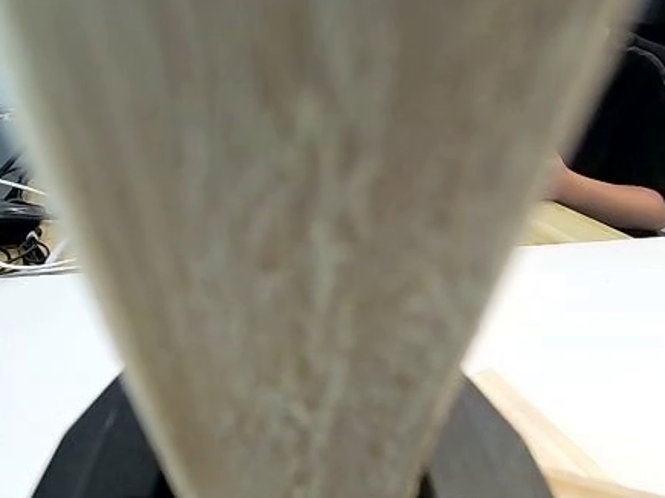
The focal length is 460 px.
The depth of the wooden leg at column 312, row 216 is 4 cm.
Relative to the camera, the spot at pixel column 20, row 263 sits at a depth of 40 cm.
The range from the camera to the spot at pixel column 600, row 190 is 85 cm.
